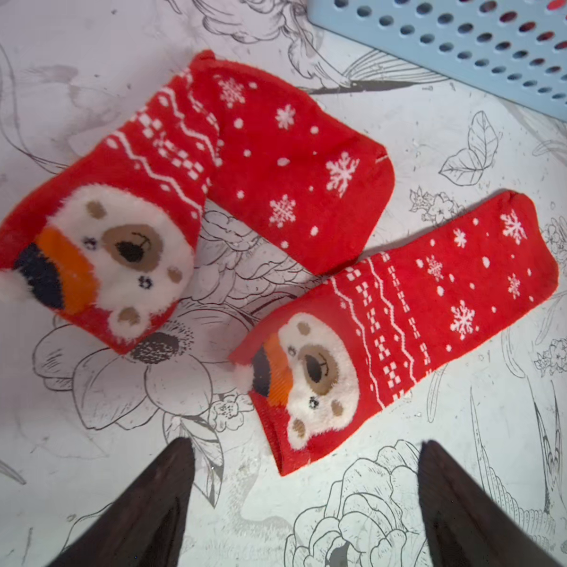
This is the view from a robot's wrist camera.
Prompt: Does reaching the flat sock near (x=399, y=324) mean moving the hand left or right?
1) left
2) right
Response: 2) right

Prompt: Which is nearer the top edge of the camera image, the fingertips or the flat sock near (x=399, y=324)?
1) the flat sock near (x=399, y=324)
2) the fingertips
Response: 1) the flat sock near (x=399, y=324)

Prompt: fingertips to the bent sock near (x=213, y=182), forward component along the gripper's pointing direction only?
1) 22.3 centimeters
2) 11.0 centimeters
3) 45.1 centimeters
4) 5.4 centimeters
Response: 2) 11.0 centimeters

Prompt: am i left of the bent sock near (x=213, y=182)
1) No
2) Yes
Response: 1) No

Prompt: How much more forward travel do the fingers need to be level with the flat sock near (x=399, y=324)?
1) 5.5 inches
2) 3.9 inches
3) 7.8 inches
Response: 2) 3.9 inches

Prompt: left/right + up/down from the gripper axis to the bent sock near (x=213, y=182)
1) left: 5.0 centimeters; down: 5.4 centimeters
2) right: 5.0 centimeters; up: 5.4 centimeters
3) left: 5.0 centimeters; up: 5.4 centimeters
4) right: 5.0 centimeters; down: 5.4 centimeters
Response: 3) left: 5.0 centimeters; up: 5.4 centimeters

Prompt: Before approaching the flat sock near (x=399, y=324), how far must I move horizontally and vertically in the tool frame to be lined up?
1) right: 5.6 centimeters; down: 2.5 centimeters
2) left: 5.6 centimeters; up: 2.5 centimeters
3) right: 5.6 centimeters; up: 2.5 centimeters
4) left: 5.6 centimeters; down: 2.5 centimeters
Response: 1) right: 5.6 centimeters; down: 2.5 centimeters

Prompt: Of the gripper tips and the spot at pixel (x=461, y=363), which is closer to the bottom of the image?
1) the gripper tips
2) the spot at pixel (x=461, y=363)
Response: 1) the gripper tips

